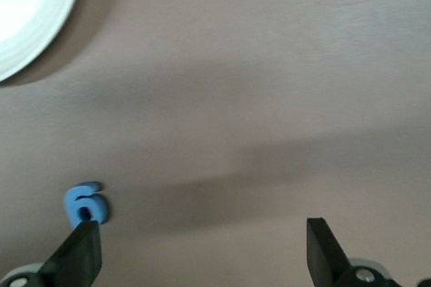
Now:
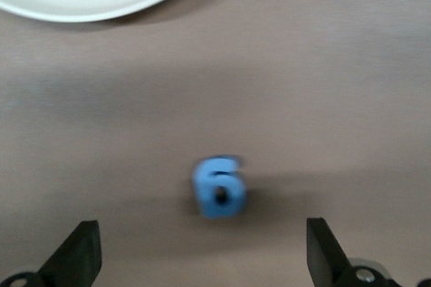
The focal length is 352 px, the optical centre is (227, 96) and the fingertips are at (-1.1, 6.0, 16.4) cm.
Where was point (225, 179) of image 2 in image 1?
[86, 201]
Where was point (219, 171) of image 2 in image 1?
[81, 196]
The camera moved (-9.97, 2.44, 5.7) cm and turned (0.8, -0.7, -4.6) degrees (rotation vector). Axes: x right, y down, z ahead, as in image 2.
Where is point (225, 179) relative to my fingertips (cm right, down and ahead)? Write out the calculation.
In image 1: (86, 201)
Lens distortion: small
Without the rotation = (86, 201) rotated by (-0.8, 0.7, 4.6) degrees = (82, 194)
Disparity in x = 82 - 225 = -143 px
Pixels from centre = 82 - 227 = -145 px
Depth = (focal length * move right - pixels from centre * move ahead) / disparity = (352 * (-9.97) - (-145) * 5.7) / (-143) = (-3509.44 - (-826.5)) / (-143) = -2682.94 / (-143) = 18.8 cm
Right of the camera = (x - centre x) * depth / focal length = (225 - 227) * 18.8 / 352 = -0.1 cm
Down from the camera = (y - centre y) * depth / focal length = (179 - 96) * 18.8 / 352 = 4.4 cm
From the fingertips = (right, down, depth) - fingertips = (-0.1, 4.4, 18.8) - (-1.1, 6.0, 16.4) = (1.0, -1.6, 2.4) cm
Between the fingers? no
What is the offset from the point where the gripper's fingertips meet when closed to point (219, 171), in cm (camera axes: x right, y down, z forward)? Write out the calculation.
In image 1: (81, 196)
Lens distortion: small
Without the rotation = (81, 196) rotated by (-0.8, 0.7, 4.6) degrees = (78, 189)
Disparity in x = 78 - 219 = -141 px
Pixels from centre = 78 - 227 = -149 px
Depth = (focal length * move right - pixels from centre * move ahead) / disparity = (352 * (-9.97) - (-149) * 5.7) / (-141) = (-3509.44 - (-849.3)) / (-141) = -2660.14 / (-141) = 18.9 cm
Right of the camera = (x - centre x) * depth / focal length = (219 - 227) * 18.9 / 352 = -0.4 cm
Down from the camera = (y - centre y) * depth / focal length = (171 - 96) * 18.9 / 352 = 4.0 cm
From the fingertips = (right, down, depth) - fingertips = (-0.4, 4.0, 18.9) - (-1.1, 6.0, 16.4) = (0.7, -2.0, 2.5) cm
Between the fingers? no
